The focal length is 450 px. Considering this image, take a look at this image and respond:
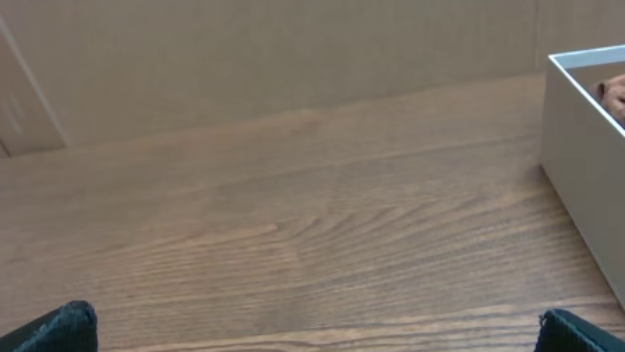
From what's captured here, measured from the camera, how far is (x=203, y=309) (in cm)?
34.0

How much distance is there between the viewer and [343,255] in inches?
14.17

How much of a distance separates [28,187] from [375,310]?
495 mm

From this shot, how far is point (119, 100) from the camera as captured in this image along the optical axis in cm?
62.5

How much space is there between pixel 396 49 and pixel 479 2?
113mm

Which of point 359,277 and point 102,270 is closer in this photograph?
point 359,277

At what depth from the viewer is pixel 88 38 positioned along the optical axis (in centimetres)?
57.9

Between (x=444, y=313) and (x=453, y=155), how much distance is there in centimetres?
20.0

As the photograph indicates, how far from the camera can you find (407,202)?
1.318ft

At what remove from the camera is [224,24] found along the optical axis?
563 mm

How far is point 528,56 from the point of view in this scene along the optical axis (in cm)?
57.1

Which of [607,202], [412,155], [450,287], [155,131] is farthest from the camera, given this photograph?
[155,131]

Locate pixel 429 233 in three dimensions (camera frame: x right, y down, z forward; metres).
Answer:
(0.094, 0.046, 0.362)

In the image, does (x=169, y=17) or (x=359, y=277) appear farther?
(x=169, y=17)

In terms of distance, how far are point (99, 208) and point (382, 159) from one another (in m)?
0.312

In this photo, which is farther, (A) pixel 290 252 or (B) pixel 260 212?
(B) pixel 260 212

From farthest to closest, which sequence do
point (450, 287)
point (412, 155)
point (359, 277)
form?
1. point (412, 155)
2. point (359, 277)
3. point (450, 287)

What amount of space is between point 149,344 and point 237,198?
17.4cm

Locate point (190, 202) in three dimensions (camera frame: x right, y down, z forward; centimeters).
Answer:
(-12.7, 2.7, 47.4)

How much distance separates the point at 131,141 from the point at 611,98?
0.576 metres

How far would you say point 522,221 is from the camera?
351 millimetres

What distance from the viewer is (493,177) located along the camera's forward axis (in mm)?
407

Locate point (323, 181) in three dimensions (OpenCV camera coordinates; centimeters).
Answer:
(1.1, 0.5, 45.8)
